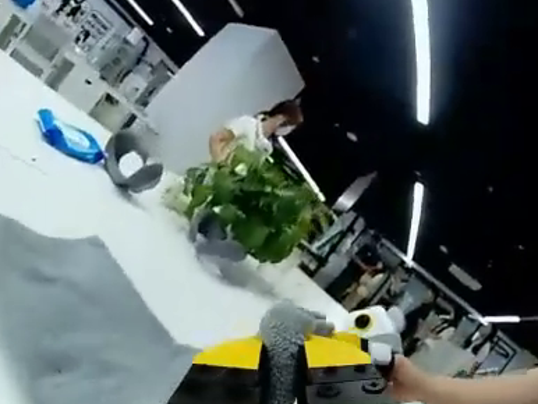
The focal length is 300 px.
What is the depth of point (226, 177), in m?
0.75
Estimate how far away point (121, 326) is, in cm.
24.0
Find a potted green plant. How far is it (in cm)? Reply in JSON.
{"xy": [265, 209], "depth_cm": 71.6}
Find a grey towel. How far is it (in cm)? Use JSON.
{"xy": [91, 353], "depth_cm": 17.4}
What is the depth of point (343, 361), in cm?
8.5
